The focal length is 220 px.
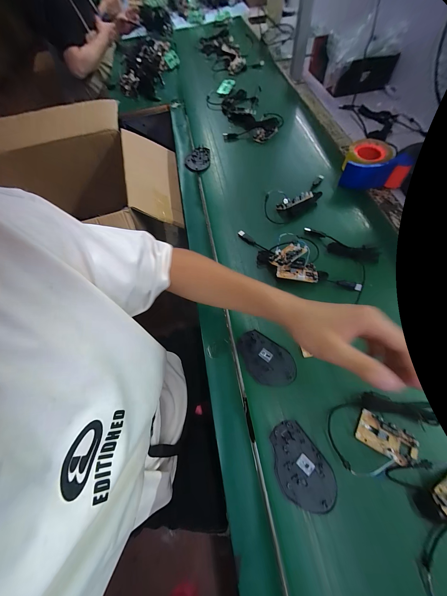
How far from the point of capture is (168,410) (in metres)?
0.467

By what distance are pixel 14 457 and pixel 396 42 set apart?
1.322m

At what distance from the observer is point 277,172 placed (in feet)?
2.264

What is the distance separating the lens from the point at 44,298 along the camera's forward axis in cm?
17.9

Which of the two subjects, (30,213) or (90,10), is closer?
(30,213)

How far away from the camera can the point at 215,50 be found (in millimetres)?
1077

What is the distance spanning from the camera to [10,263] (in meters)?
0.160

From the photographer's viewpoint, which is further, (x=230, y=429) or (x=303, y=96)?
(x=303, y=96)

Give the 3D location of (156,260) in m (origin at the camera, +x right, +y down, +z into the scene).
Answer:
(-0.097, -0.054, 0.322)

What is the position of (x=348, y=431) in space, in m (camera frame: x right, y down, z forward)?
(0.192, 0.205, 0.339)

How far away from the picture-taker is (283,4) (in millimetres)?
1304

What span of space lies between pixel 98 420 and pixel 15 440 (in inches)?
2.99

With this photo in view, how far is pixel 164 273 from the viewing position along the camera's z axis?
1.093 feet

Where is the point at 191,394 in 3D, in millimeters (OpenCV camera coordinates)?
(-90, 276, 629)

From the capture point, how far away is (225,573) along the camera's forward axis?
825mm

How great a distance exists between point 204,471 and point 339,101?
117.9cm

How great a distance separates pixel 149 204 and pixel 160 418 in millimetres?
533

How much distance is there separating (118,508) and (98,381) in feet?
0.559

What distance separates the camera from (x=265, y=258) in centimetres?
47.6

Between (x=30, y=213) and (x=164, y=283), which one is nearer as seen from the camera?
(x=30, y=213)

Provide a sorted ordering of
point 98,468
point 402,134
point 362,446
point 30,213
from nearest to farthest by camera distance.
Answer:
1. point 30,213
2. point 98,468
3. point 362,446
4. point 402,134

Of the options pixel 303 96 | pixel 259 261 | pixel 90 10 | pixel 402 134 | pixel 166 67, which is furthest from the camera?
pixel 90 10

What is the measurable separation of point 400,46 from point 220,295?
3.583 feet
